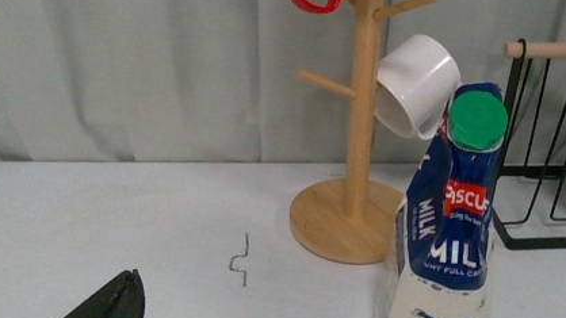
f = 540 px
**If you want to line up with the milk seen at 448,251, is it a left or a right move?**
right

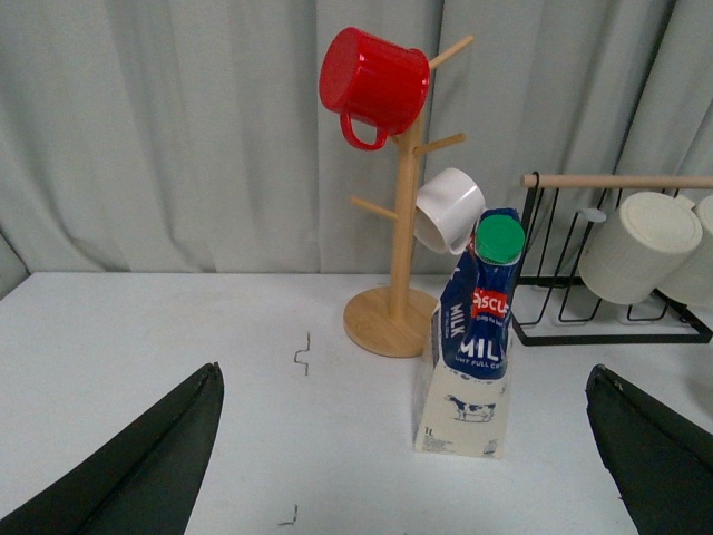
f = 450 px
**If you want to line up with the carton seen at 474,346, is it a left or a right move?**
right

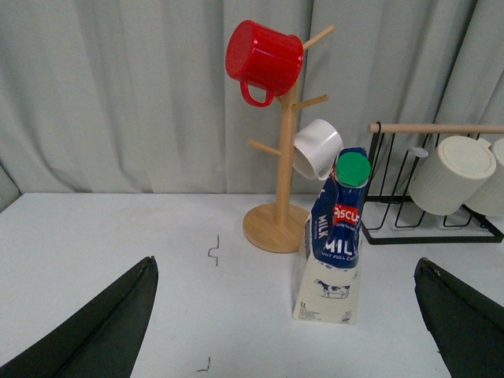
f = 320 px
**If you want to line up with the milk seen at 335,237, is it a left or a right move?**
right

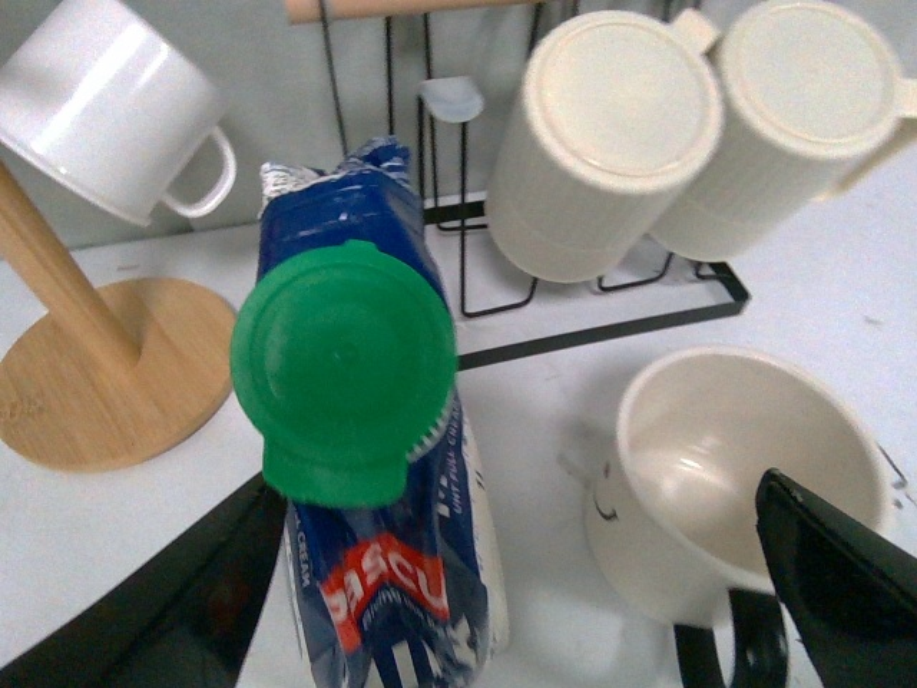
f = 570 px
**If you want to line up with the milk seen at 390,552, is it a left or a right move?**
left

